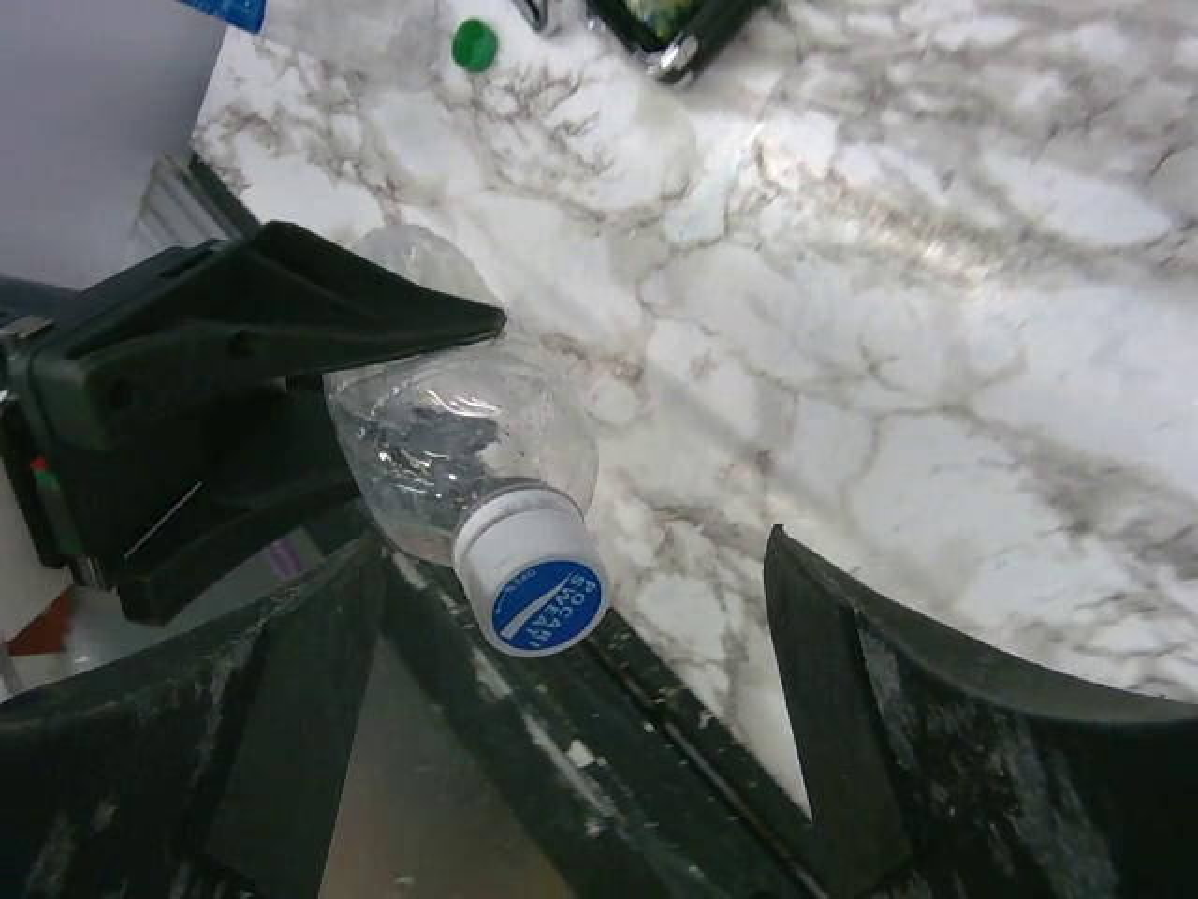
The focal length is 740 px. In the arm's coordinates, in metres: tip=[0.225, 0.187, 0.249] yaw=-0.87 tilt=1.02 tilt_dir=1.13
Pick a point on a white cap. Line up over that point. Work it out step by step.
White cap: at (526, 557)
Where the gripper would land: (574, 550)
Gap right in the image ~ -0.006 m
Gap up in the image ~ -0.001 m
Image right, in the arm's axes = (cos(yaw), sin(yaw)) = (cos(-0.87), sin(-0.87)) = (0.645, -0.764)
Image up, in the arm's axes = (-sin(yaw), cos(yaw)) = (0.764, 0.645)
Move = gap right * image right + gap up * image up = -0.006 * (0.645, -0.764) + (-0.001) * (0.764, 0.645) = (-0.005, 0.004) m
Target = tip + move = (0.225, 0.187) + (-0.005, 0.004) = (0.220, 0.191) m
Length of the move = sqrt((-0.005)**2 + 0.004**2) = 0.006 m
Lined up before the move (within 0.02 m)? 0.006 < 0.02, so yes
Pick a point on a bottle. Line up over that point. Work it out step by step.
Bottle: at (468, 444)
Where the gripper would land: (574, 550)
Gap right in the image ~ -0.036 m
Gap up in the image ~ 0.022 m
Image right, in the arm's axes = (cos(yaw), sin(yaw)) = (cos(-0.87), sin(-0.87)) = (0.645, -0.764)
Image up, in the arm's axes = (-sin(yaw), cos(yaw)) = (0.764, 0.645)
Move = gap right * image right + gap up * image up = -0.036 * (0.645, -0.764) + 0.022 * (0.764, 0.645) = (-0.006, 0.042) m
Target = tip + move = (0.225, 0.187) + (-0.006, 0.042) = (0.219, 0.229) m
Length of the move = sqrt((-0.006)**2 + 0.042**2) = 0.042 m
Lined up before the move (within 0.02 m)? 0.042 >= 0.02, so no
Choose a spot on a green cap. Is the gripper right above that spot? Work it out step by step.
Green cap: at (476, 45)
Where the gripper would land: (574, 550)
Gap right in the image ~ -0.232 m
Gap up in the image ~ 0.283 m
Image right, in the arm's axes = (cos(yaw), sin(yaw)) = (cos(-0.87), sin(-0.87)) = (0.645, -0.764)
Image up, in the arm's axes = (-sin(yaw), cos(yaw)) = (0.764, 0.645)
Move = gap right * image right + gap up * image up = -0.232 * (0.645, -0.764) + 0.283 * (0.764, 0.645) = (0.067, 0.360) m
Target = tip + move = (0.225, 0.187) + (0.067, 0.360) = (0.292, 0.547) m
Length of the move = sqrt(0.067**2 + 0.360**2) = 0.366 m
Lined up (within 0.02 m)? 0.366 >= 0.02, so no
